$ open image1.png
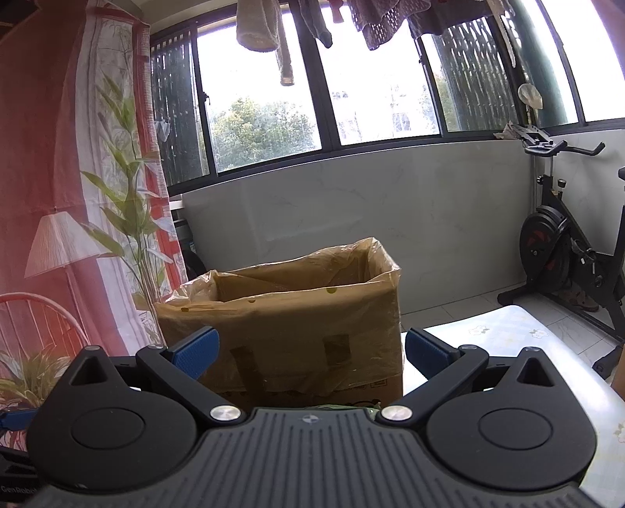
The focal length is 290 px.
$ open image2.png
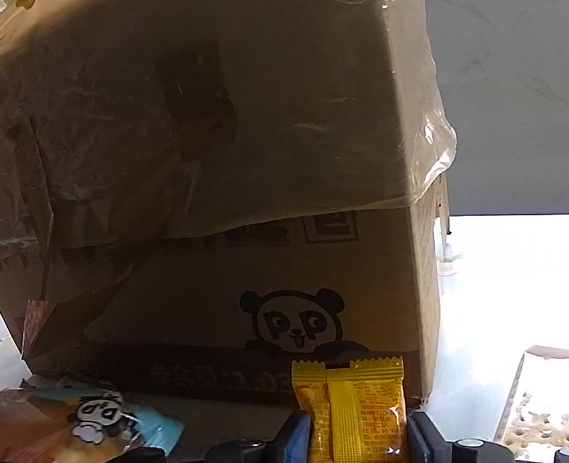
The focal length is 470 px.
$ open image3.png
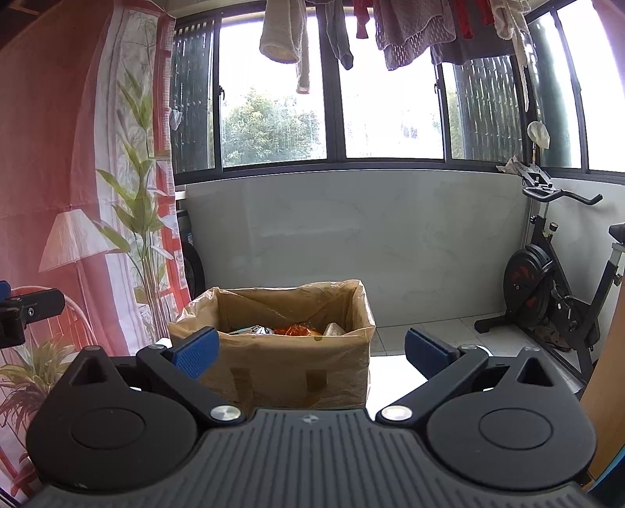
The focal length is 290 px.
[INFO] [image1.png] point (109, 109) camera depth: 2ft.
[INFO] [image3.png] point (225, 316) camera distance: 2ft.
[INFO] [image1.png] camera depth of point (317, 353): 1ft.
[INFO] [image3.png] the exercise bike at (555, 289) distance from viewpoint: 3ft.
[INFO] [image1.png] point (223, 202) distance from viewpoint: 5ft.
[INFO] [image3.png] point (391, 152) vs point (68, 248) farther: Point (391, 152).
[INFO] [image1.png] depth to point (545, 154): 3ft.
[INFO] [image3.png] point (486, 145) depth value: 6ft.
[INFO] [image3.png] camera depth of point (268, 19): 3ft.
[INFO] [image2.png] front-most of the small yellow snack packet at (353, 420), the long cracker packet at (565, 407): The small yellow snack packet.
